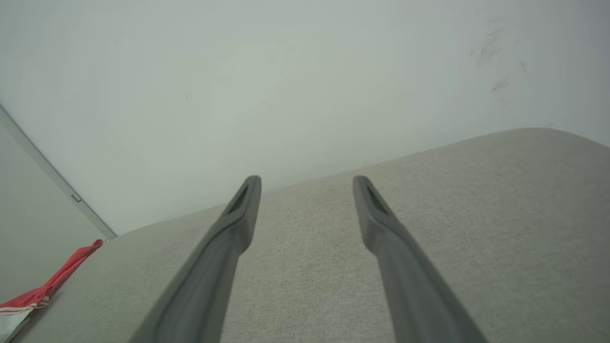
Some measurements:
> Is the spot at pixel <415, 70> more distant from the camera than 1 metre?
nope
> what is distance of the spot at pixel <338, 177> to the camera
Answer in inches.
18.7 inches
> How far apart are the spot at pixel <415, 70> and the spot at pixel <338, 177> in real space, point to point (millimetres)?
326 millimetres
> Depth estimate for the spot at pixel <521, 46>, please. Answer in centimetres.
49.6 centimetres
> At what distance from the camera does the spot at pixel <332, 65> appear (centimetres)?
56.6 centimetres
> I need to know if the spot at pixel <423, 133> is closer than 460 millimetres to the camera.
nope
